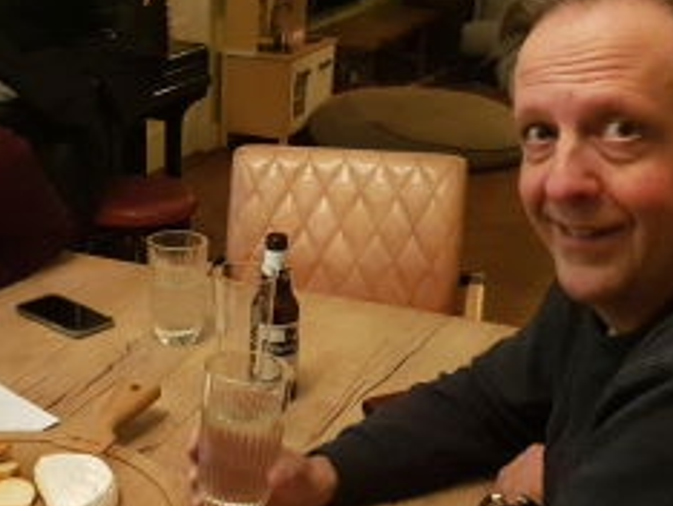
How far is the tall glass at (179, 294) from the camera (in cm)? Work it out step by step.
Edges: (176, 230), (184, 345)
True size: about 15.9 cm
Apparent size = sqrt((184 - 176)^2 + (345 - 230)^2) = 115 px
Focal length: about 1080 px
Depth = focal length * true size / apparent size = 1080 * 15.9 / 115 = 149.3 cm
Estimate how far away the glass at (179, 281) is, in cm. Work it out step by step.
Edges: (176, 230), (184, 345)
True size: about 15.9 cm
Apparent size = sqrt((184 - 176)^2 + (345 - 230)^2) = 115 px
Depth = focal length * true size / apparent size = 1080 * 15.9 / 115 = 149.3 cm
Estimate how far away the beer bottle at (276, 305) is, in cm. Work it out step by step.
Edges: (270, 232), (289, 398)
True size: about 20.3 cm
Apparent size = sqrt((289 - 270)^2 + (398 - 232)^2) = 167 px
Depth = focal length * true size / apparent size = 1080 * 20.3 / 167 = 131.3 cm
